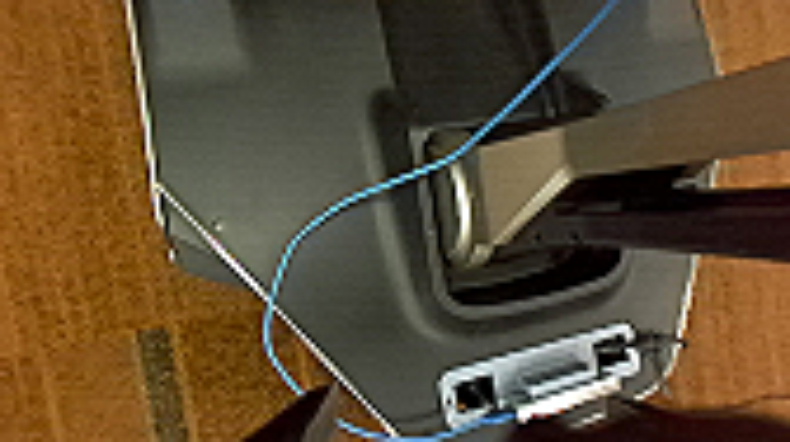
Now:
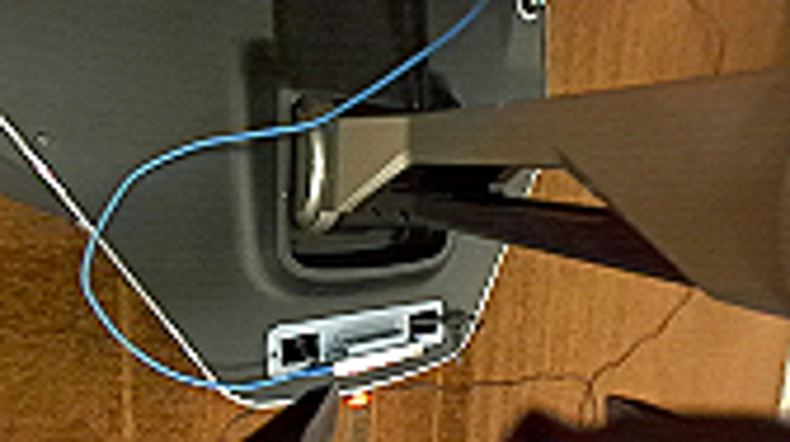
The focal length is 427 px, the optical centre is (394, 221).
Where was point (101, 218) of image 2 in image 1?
[273, 286]
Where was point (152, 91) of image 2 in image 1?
[296, 160]
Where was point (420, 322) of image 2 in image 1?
[607, 349]
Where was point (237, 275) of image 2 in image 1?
[399, 323]
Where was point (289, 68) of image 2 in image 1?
[412, 108]
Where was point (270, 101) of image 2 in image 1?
[402, 145]
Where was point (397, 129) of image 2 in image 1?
[549, 145]
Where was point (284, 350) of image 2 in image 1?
[458, 397]
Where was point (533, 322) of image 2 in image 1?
[746, 329]
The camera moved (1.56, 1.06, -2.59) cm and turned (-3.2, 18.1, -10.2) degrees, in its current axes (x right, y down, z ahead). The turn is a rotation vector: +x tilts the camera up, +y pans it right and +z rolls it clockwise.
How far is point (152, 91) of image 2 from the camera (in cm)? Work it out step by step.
In image 1: (296, 160)
Lens distortion: small
With the camera's turn undone = (296, 160) rotated by (3.2, -18.1, 10.2) degrees = (153, 93)
Parallax in y = 93 - 91 = 2 px, too small to triangulate
Depth ~ 36.9 cm
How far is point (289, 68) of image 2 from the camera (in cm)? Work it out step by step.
In image 1: (412, 108)
Lens distortion: small
With the camera's turn undone = (412, 108) rotated by (3.2, -18.1, 10.2) degrees = (297, 71)
Parallax in x = 297 - 289 = 8 px, too small to triangulate
Depth ~ 44.6 cm
